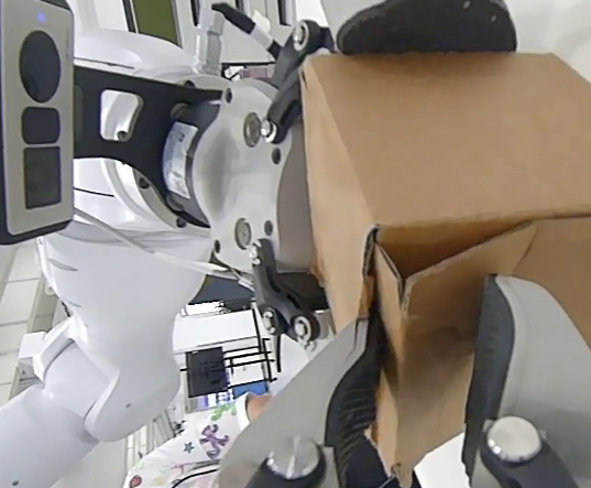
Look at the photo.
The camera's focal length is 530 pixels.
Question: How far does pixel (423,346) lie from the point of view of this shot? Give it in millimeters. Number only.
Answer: 113

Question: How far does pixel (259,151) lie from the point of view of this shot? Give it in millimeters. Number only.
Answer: 199

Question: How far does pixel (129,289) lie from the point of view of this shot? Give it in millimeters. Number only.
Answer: 396

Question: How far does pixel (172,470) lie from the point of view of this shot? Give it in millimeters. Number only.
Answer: 989

